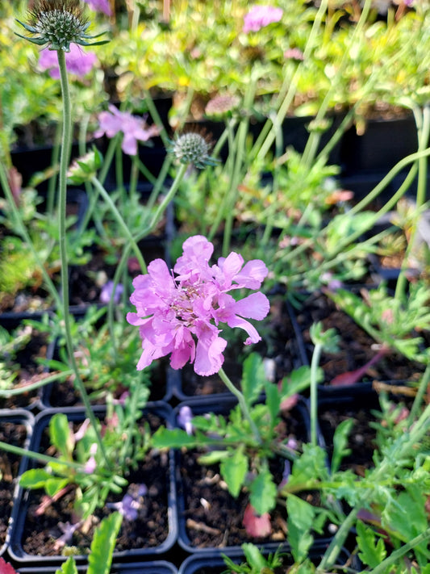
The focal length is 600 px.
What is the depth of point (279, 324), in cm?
43.7
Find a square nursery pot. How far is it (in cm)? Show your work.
Position in the image: (131, 534)
Endpoints: (11, 535), (173, 477)
Size in pixels = √((173 - 11)² + (535 - 477)²) = 172 px
Actual size ≈ 9.4 cm
Depth = focal length · actual size / size in pixels = 600 · 9.4 / 172 = 32.8 cm
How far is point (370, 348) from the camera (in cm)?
42.5
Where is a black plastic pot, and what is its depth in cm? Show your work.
Position in the image: (118, 555)
Endpoints: (13, 522), (173, 475)
Size in pixels = √((173 - 13)² + (522 - 475)²) = 167 px
Actual size ≈ 9.1 cm
Depth = focal length · actual size / size in pixels = 600 · 9.1 / 167 = 32.7 cm
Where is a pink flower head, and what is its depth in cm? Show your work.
Position in the image: (196, 306)
Endpoints: (143, 340), (262, 262)
Size in pixels = √((262 - 143)² + (340 - 262)²) = 142 px
Actual size ≈ 5.5 cm
Depth = focal length · actual size / size in pixels = 600 · 5.5 / 142 = 23.2 cm
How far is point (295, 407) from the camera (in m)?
0.380
